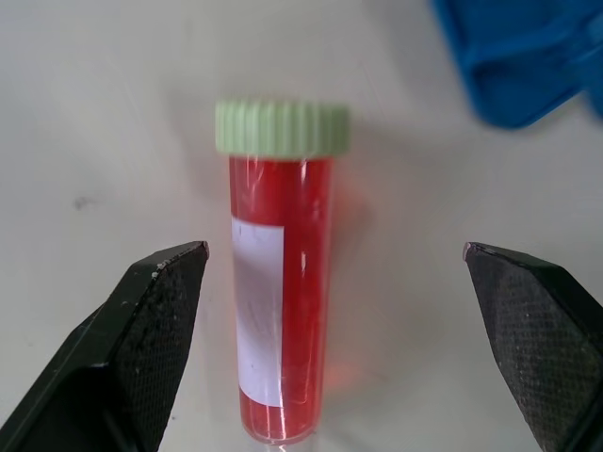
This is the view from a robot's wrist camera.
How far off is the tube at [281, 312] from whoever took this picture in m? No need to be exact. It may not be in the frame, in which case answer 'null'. The camera is 0.10 meters from the tube at [281, 312].
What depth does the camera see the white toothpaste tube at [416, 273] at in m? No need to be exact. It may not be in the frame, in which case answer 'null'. null
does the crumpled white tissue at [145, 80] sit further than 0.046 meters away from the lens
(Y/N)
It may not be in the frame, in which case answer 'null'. null
